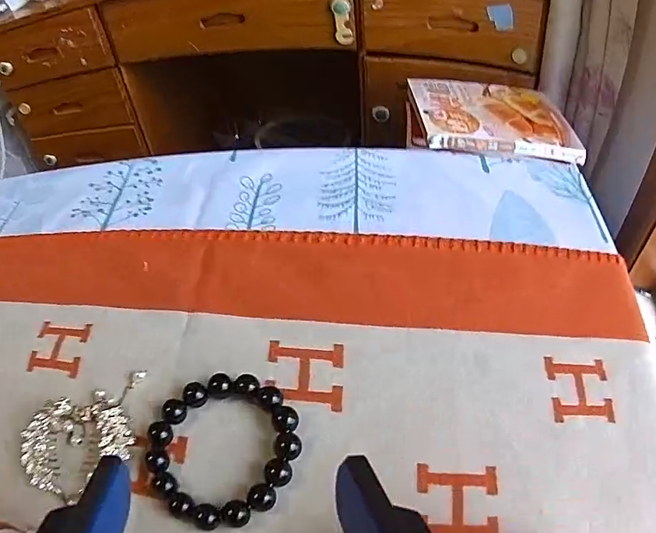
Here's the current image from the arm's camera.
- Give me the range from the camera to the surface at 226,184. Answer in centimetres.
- I'd estimate 39.9 centimetres.
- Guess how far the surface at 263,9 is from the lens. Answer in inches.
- It's roughly 30.8 inches from the lens.
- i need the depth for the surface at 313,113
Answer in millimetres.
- Somewhere near 1209 millimetres.
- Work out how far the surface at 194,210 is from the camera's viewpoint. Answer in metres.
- 0.378 metres or so.
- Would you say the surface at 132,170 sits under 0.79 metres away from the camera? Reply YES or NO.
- YES.
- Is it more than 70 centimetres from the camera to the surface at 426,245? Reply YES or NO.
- NO.
